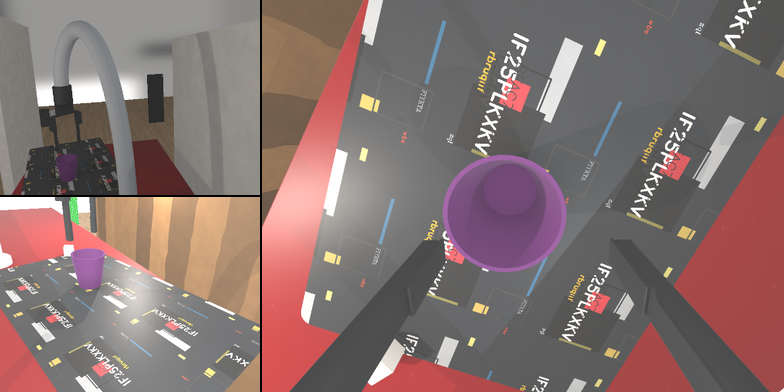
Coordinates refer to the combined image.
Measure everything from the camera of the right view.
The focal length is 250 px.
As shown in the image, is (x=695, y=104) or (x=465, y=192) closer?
(x=465, y=192)

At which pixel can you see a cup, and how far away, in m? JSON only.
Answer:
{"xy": [504, 213], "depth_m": 0.238}

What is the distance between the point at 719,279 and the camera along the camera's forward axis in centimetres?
26.3

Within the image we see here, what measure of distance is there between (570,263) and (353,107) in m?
0.249

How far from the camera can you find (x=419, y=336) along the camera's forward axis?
0.913 ft

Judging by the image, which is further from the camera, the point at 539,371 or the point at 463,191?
the point at 539,371

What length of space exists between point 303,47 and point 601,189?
70.4 cm

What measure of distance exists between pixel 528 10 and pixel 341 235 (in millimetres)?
268

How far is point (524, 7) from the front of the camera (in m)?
0.198

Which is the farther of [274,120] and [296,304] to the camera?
[274,120]

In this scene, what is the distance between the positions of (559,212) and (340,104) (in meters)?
0.211

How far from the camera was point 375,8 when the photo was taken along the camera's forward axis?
0.649 ft

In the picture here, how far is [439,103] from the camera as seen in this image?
0.709 ft

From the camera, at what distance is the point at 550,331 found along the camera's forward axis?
0.912 feet

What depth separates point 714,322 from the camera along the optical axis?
0.276m

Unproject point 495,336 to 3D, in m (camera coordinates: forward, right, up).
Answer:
(0.279, -0.031, -0.159)

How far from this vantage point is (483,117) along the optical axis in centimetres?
21.9

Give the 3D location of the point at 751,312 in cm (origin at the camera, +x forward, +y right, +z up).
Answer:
(27.4, 25.3, -12.8)
